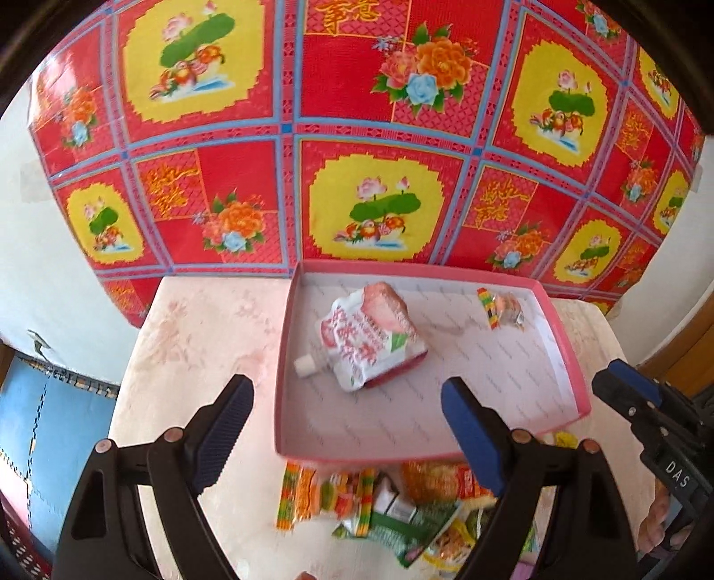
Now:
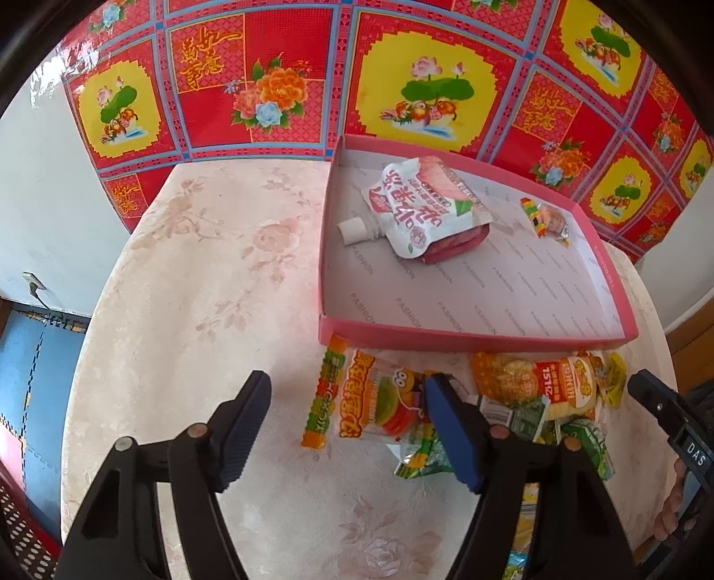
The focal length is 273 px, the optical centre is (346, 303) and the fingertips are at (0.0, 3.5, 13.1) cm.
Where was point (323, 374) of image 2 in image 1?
[284, 486]
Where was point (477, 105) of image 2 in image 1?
[425, 215]
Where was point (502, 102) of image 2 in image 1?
[451, 206]
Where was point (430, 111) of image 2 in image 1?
[379, 228]
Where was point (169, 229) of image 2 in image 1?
[163, 355]
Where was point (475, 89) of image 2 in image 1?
[421, 200]
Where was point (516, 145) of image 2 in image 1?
[468, 242]
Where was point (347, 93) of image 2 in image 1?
[300, 221]
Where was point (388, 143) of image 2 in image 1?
[342, 264]
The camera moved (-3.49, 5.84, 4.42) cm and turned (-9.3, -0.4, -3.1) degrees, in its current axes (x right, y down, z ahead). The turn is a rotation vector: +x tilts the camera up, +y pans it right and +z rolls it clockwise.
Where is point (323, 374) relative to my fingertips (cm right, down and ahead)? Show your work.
Match in image 1: (284, 486)
Lens distortion: too large to triangulate
Depth by eye ≈ 11.7 cm
Right of the camera = (x − centre x) × depth / focal length = (323 − 346) × 11.7 / 273 = -1.0 cm
Down from the camera = (y − centre y) × depth / focal length = (374 − 303) × 11.7 / 273 = 3.0 cm
From the fingertips = (right, down, depth) − fingertips = (-1.0, 3.0, 11.7) − (0.0, 3.5, 13.1) = (-1.0, -0.5, -1.4) cm
Would the fingertips close on that exact spot? yes
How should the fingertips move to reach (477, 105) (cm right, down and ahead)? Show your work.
Match in image 1: (425, 215)
Lens distortion: too large to triangulate
Depth by eye ≈ 16.7 cm
Right of the camera ≈ 11.2 cm
Down from the camera ≈ -16.9 cm
From the fingertips = (right, down, depth) − fingertips = (11.2, -16.9, 16.7) − (0.0, 3.5, 13.1) = (11.2, -20.4, 3.6) cm
Would the fingertips close on that exact spot? no
